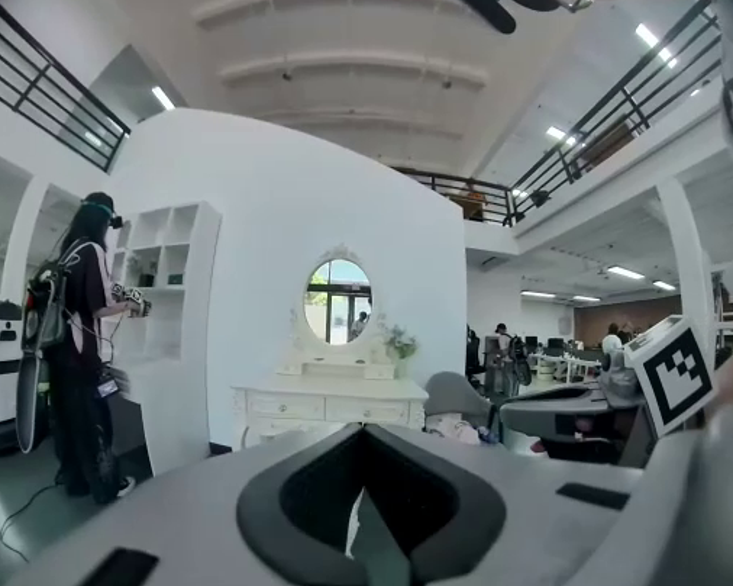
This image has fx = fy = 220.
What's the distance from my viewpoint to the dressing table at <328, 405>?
Roughly 955 mm.
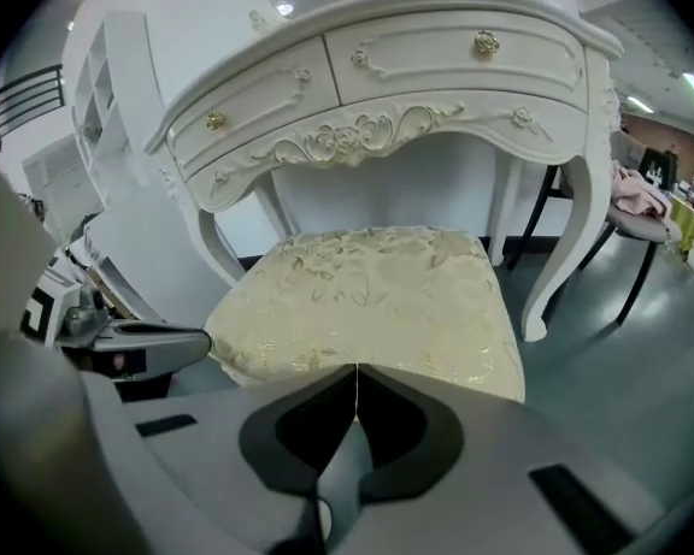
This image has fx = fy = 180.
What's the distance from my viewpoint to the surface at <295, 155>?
Roughly 251 mm.
